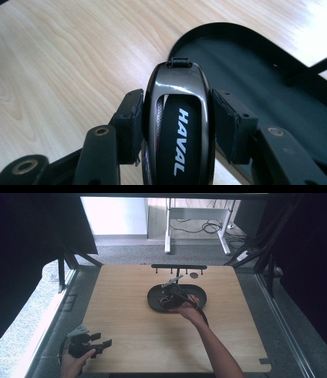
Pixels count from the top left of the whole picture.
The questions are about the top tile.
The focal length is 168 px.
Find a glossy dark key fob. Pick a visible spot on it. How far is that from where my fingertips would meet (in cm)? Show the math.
Where the fingertips would meet: pixel (176, 102), depth ≈ 11.2 cm
Glossy dark key fob: pixel (177, 115), depth ≈ 8.5 cm
Forward = object depth − fingertip depth = 8.5 − 11.2 = -2.7 cm
Right of the fingertips ≈ -0.1 cm
Down from the fingertips ≈ 0.5 cm
Straight-line distance = √(forward² + right² + down²) = √((-2.7)² + (-0.1)² + 0.5²) = 2.7 cm
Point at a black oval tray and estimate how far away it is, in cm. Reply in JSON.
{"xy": [248, 42], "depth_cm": 25.0}
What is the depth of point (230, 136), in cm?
7.4
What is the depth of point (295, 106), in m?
0.223
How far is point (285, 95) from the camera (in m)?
0.229
